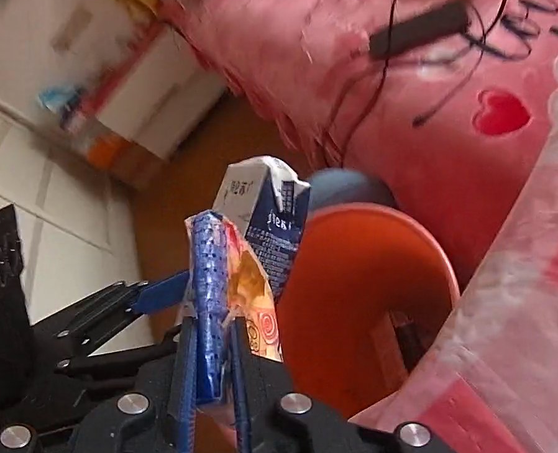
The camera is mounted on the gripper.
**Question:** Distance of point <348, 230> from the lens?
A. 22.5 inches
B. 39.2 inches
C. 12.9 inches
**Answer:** C

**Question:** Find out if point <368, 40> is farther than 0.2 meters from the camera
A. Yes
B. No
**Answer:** A

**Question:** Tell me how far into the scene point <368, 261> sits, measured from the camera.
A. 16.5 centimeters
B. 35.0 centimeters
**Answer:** B

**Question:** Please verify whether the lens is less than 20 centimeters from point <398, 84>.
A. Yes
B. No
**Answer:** B

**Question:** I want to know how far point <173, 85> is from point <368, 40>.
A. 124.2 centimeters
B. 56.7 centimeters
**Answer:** A

